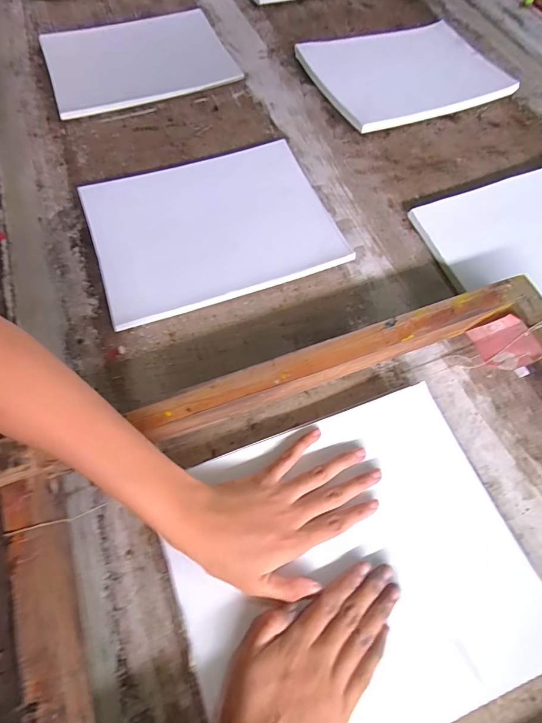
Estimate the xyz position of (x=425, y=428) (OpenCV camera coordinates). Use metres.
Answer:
(0.146, 0.064, 0.359)

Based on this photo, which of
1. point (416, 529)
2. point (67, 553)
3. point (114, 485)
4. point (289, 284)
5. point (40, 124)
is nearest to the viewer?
point (114, 485)

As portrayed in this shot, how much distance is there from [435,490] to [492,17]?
34.44 inches

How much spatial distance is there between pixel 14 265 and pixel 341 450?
0.42 m

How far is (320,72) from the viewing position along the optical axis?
1.949 feet

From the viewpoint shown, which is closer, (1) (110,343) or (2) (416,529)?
(2) (416,529)

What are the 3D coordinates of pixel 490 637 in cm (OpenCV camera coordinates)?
(16.9, 21.2, 29.0)

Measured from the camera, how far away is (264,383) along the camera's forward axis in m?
0.33

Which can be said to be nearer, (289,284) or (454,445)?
(454,445)

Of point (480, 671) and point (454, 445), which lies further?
point (454, 445)

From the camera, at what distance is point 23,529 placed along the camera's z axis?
0.28 metres

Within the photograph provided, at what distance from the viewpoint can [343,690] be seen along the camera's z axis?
259mm

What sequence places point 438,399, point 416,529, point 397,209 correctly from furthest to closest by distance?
point 397,209 → point 438,399 → point 416,529

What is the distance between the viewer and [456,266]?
0.43m

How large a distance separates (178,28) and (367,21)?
1.142 feet

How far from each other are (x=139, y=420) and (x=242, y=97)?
53.3cm

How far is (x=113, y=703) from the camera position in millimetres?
275

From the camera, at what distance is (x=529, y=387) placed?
1.273 feet

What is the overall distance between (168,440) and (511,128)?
0.65 m

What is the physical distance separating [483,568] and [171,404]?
0.971 ft

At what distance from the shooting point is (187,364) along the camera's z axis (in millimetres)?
395

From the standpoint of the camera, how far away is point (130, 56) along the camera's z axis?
0.69 meters

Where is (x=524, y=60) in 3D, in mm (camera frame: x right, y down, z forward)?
(428, -507, 642)
